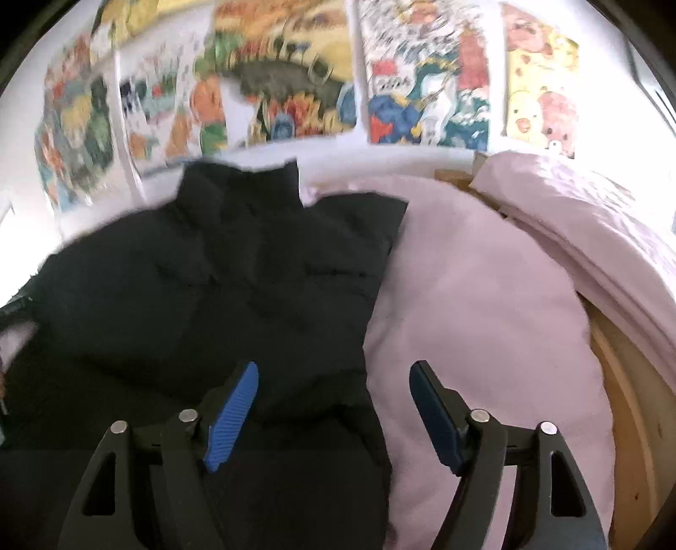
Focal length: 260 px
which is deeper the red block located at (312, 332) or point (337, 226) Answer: I can't tell, because I don't see any red block.
Give me the range from the camera to the black padded jacket located at (219, 288). Answer: ~22.0 cm
i need the depth for point (238, 291) Answer: ~21.9 cm
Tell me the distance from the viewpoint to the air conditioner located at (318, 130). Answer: I can't spot any air conditioner.
